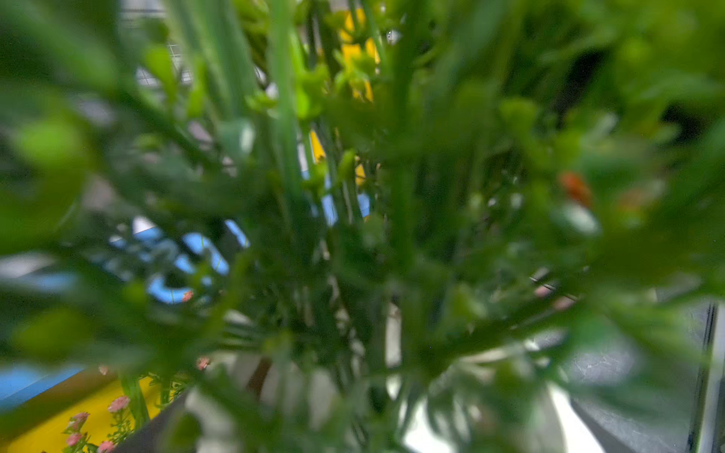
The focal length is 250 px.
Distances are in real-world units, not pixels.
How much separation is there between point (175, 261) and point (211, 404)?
0.139 feet

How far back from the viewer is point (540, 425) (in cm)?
7.1

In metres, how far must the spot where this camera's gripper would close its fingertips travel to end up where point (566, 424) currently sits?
0.060

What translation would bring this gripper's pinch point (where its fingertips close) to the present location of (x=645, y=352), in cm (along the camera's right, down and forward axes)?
(6.6, -2.2, -3.5)

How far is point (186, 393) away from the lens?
0.234 ft

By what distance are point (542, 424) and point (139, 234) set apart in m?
0.131

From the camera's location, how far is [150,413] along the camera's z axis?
175mm

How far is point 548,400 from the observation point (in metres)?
0.072

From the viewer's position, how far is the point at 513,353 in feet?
0.240

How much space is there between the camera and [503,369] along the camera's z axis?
75 mm

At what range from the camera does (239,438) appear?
72 millimetres

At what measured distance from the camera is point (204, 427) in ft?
0.235

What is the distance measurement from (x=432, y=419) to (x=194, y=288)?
0.301ft

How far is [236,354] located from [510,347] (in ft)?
0.283

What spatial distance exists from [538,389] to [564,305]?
0.030 metres

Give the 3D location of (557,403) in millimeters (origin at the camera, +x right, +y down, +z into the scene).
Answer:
(54, 47, 71)

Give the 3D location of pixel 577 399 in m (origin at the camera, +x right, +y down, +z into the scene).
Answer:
(0.069, 0.054, 0.083)

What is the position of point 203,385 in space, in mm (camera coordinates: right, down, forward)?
(-47, 44, 73)

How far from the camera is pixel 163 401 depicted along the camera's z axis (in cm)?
18.2
